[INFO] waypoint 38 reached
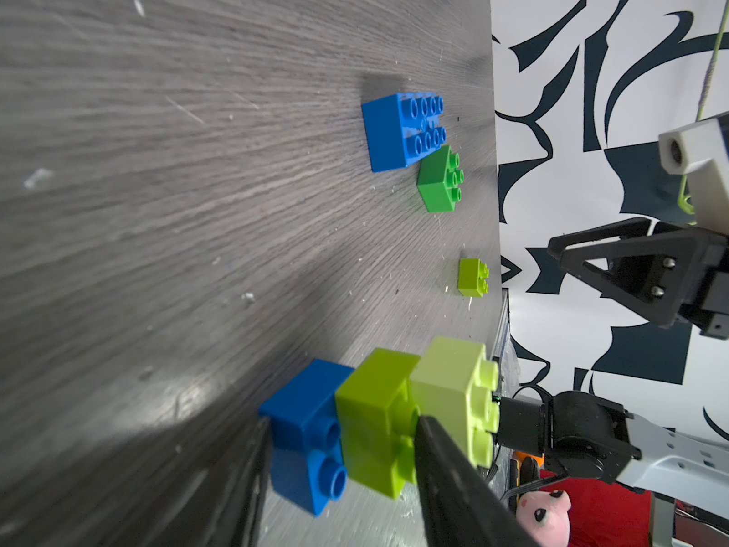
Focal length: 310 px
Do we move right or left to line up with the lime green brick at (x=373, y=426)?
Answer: right
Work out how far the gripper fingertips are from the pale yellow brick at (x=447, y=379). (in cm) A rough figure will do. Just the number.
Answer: 4
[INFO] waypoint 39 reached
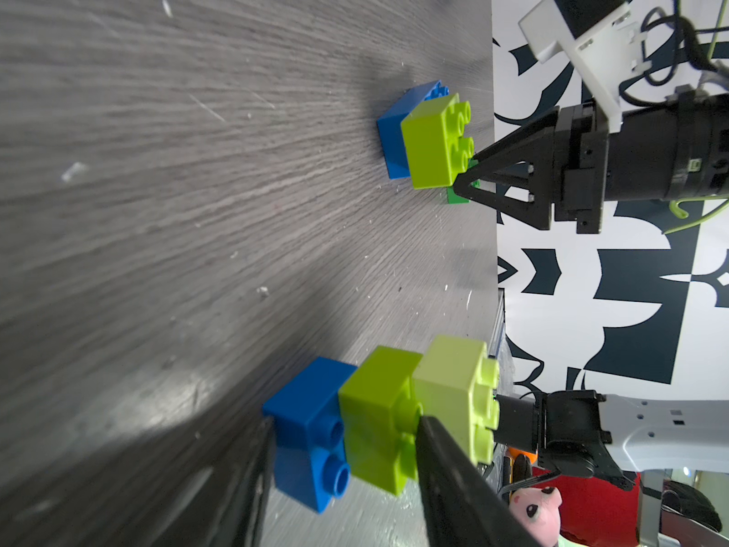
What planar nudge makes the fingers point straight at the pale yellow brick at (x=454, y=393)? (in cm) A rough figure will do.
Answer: 3 to the right, then 2 up
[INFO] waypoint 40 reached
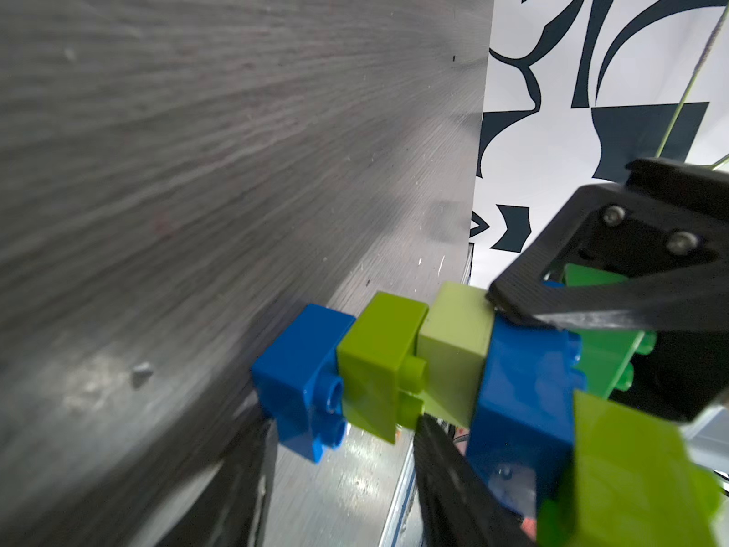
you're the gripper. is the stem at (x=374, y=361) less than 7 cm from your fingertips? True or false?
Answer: true
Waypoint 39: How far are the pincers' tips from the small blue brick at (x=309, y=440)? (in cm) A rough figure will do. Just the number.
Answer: 2
